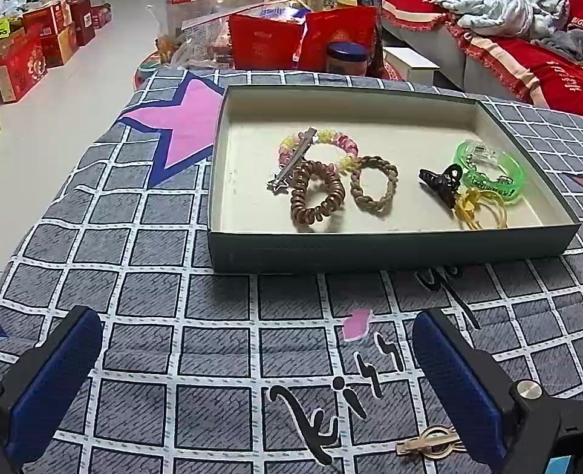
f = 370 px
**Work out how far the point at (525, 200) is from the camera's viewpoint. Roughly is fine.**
0.3 meters or so.

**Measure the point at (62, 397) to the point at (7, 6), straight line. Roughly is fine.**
It's about 2.9 meters.

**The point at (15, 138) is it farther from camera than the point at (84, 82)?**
No

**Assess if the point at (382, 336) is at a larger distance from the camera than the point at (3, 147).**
No

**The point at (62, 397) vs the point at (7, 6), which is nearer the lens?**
The point at (62, 397) is closer to the camera.

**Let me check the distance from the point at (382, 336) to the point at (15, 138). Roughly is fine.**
Close to 1.7 meters.

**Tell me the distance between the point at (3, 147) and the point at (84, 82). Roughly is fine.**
About 0.7 meters apart.

